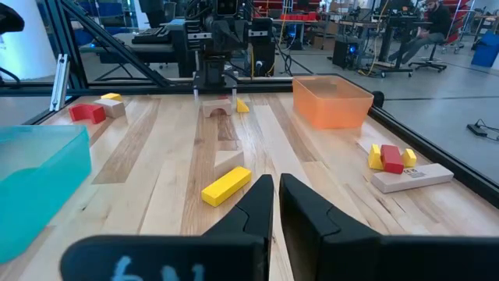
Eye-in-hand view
Tell me the width of the yellow block seen at [227, 186] in the real world.
=> 29mm
